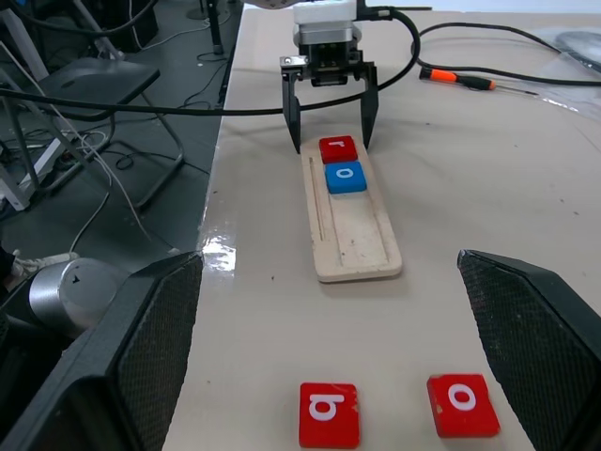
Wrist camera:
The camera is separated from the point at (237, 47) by 21.4 inches.
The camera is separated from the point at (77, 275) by 14.8 inches.
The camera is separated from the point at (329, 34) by 12.2 inches.
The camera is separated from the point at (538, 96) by 17.6 inches.
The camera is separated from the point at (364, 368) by 8.3 inches.
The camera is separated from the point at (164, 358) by 2.8 inches.
